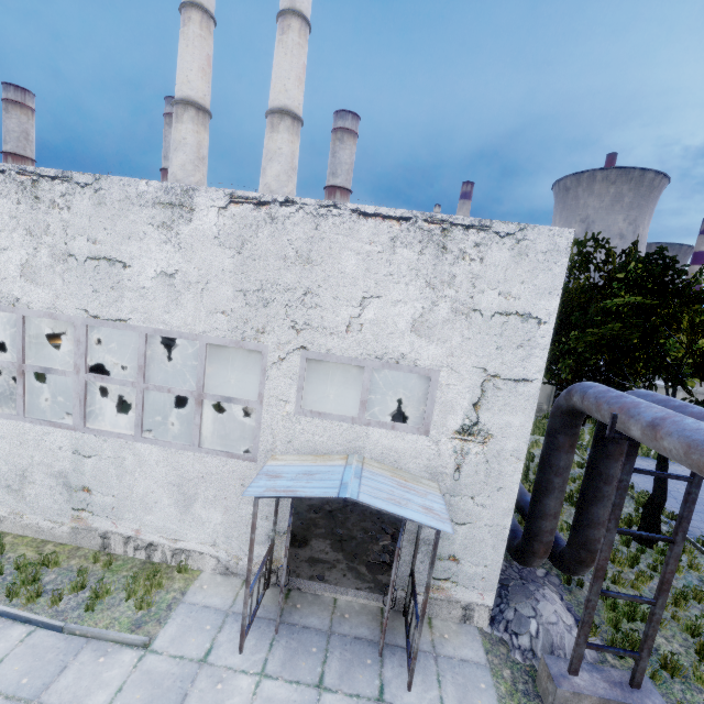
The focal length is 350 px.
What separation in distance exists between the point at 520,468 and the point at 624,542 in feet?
24.3

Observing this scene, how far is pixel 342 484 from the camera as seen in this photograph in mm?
5816

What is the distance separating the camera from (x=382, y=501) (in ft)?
18.5

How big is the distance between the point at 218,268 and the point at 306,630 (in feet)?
23.4

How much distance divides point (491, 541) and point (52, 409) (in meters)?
17.2

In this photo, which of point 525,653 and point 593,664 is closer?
point 593,664

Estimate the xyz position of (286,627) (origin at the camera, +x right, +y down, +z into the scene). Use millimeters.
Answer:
(-1247, 5250, 6707)

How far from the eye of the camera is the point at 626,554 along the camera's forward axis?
1037 centimetres

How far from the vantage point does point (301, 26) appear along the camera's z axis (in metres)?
23.9

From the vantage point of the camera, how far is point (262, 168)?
82.8 feet

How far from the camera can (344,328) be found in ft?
22.1

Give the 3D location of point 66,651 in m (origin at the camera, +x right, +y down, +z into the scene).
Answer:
(-4.69, 4.92, 5.78)

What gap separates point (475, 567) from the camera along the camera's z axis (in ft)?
23.4

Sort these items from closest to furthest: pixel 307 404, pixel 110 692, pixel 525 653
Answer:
pixel 110 692 < pixel 525 653 < pixel 307 404

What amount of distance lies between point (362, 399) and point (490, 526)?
11.7 ft

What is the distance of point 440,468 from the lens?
692cm

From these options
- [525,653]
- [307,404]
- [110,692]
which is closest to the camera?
[110,692]

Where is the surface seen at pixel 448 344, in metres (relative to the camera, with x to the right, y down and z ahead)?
(1.80, -0.13, 6.59)

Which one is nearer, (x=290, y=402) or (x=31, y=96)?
(x=290, y=402)

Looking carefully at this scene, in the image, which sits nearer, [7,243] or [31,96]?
[7,243]

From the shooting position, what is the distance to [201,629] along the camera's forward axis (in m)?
6.45

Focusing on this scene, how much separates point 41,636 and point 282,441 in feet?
16.5

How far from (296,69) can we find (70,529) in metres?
28.5
